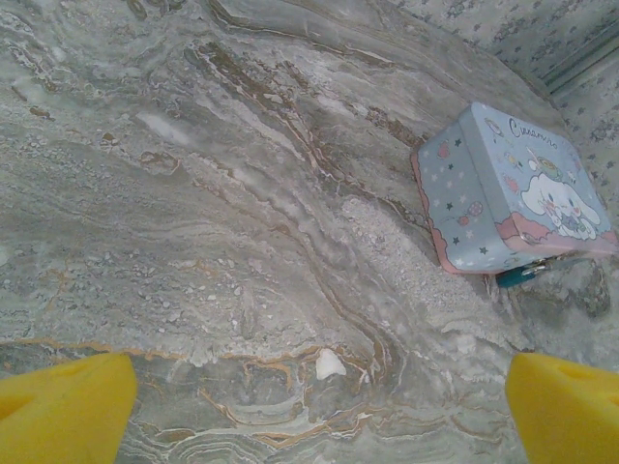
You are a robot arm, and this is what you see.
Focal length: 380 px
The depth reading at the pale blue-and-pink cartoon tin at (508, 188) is twenty-eight centimetres.
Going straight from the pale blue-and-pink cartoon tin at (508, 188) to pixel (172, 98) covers twenty-five centimetres.
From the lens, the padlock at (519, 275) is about thirty-four centimetres away.
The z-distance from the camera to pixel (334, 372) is twenty-three centimetres.
